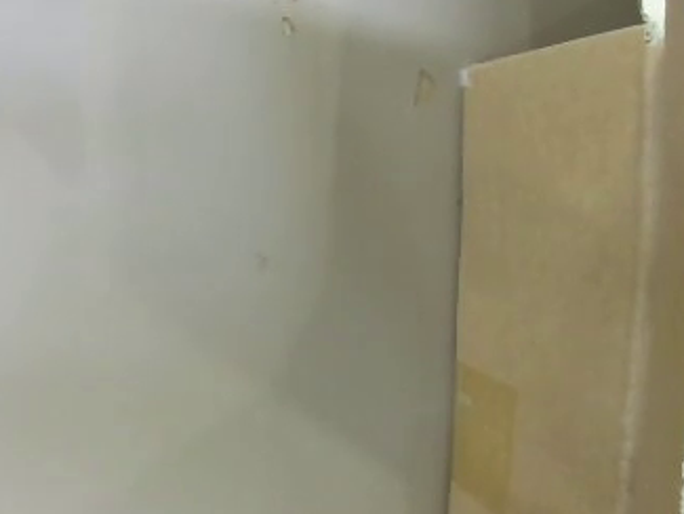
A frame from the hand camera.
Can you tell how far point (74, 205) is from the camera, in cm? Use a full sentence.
The depth of point (74, 205) is 23.1 centimeters.
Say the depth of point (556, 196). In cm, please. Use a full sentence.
The distance from the camera to point (556, 196) is 21.1 centimeters.
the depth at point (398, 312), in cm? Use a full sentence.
Point (398, 312) appears at a camera distance of 27.1 centimeters.
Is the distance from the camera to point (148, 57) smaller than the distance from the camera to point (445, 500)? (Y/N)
Y.
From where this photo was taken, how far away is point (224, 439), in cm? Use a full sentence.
The distance between the lens and point (224, 439) is 25.4 centimeters.
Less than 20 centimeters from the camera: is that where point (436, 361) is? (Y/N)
N.
